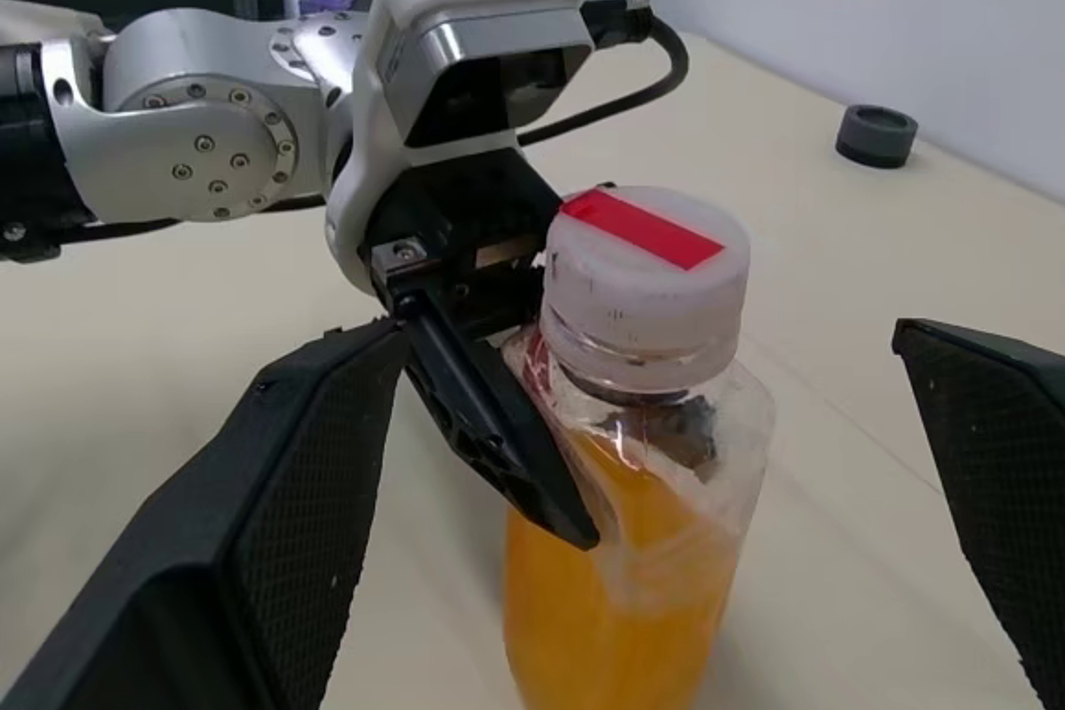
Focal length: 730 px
xyz of the orange drink relative to the camera, in centimeters, axes x right, y down, z forward.
(1.0, 7.8, 16.7)
